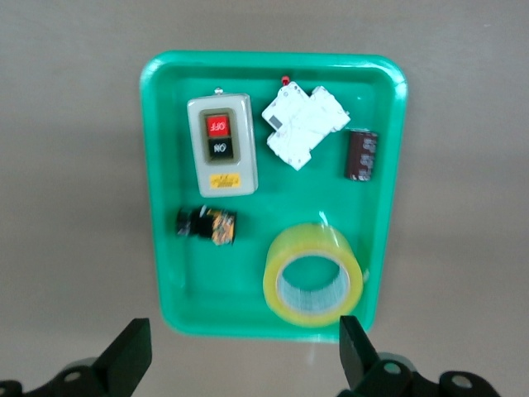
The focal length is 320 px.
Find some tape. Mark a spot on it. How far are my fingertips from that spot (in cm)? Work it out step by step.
Where the fingertips would meet: pixel (246, 323), depth ≈ 16.4 cm
Tape: pixel (320, 306), depth ≈ 38.0 cm
Ahead = object depth − fingertip depth = 38.0 − 16.4 = 21.6 cm
Right of the fingertips ≈ 7.4 cm
Down from the fingertips ≈ 6.2 cm
Straight-line distance = √(ahead² + right² + down²) = √(21.6² + 7.4² + 6.2²) = 23.7 cm
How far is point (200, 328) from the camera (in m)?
0.408
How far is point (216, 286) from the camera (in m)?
0.416
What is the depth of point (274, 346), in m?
0.446
